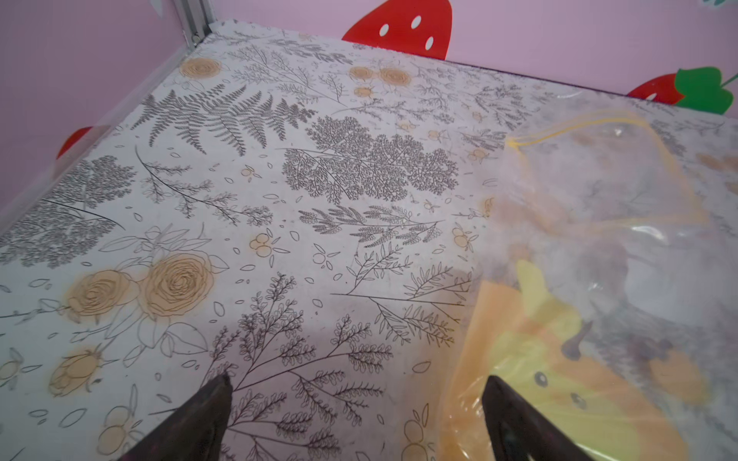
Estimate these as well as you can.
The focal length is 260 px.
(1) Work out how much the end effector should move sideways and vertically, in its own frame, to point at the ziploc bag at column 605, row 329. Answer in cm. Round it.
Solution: right by 15 cm; down by 3 cm
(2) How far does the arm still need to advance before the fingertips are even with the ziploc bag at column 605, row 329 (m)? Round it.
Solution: about 0.06 m
